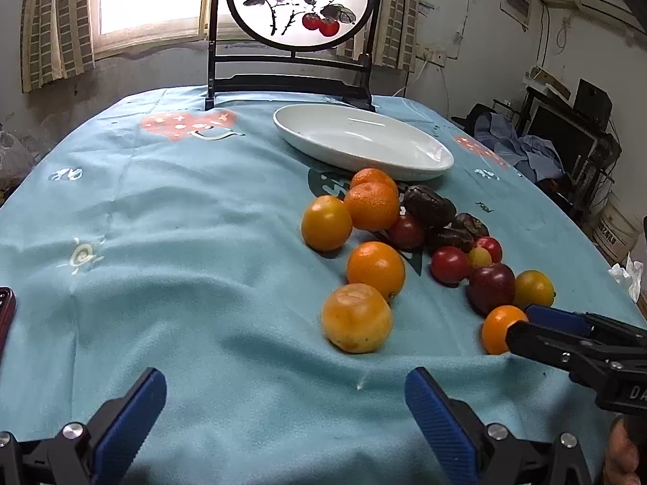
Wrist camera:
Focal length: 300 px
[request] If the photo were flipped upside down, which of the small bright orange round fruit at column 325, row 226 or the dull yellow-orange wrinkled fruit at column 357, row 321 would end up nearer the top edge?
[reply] the dull yellow-orange wrinkled fruit
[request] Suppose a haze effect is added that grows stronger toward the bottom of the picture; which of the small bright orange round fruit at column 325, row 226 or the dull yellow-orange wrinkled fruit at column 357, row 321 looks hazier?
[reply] the dull yellow-orange wrinkled fruit
